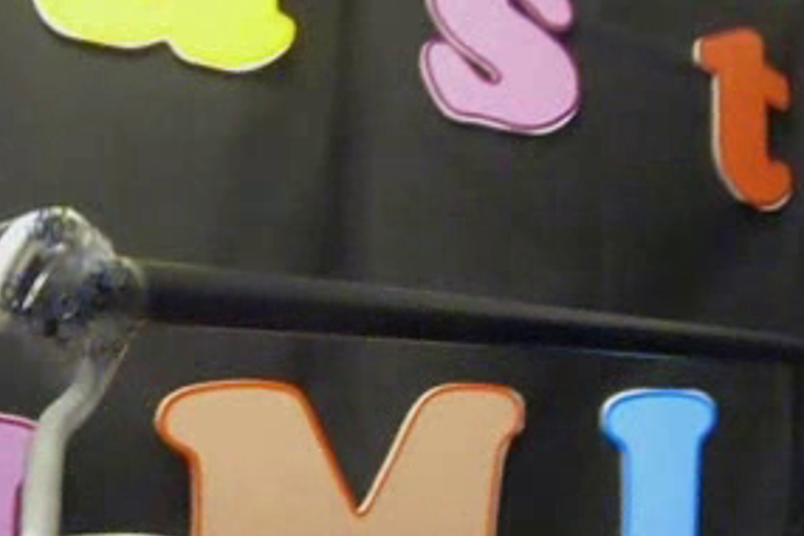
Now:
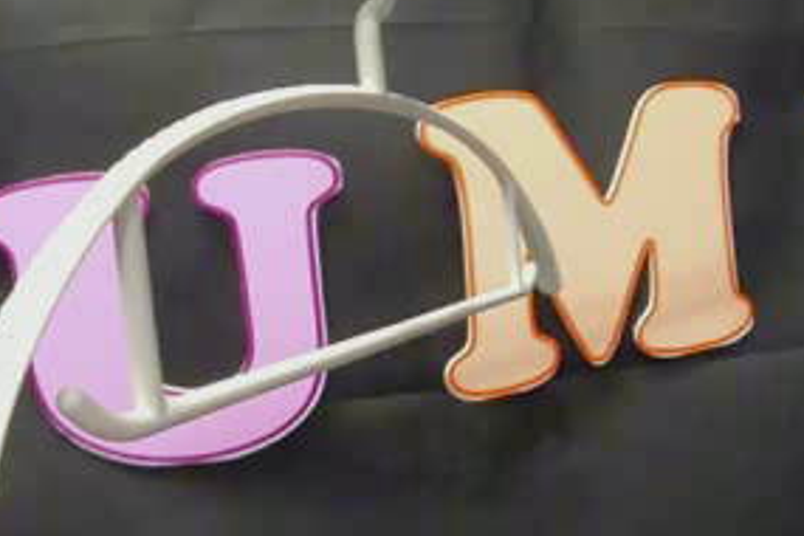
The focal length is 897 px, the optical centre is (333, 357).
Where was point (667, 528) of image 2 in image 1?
out of view
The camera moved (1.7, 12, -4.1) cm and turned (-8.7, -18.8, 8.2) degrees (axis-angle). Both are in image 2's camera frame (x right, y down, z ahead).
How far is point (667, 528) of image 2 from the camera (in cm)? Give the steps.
Same point in image 1: out of view, so can't triangulate
Depth by eye ≈ 60.9 cm
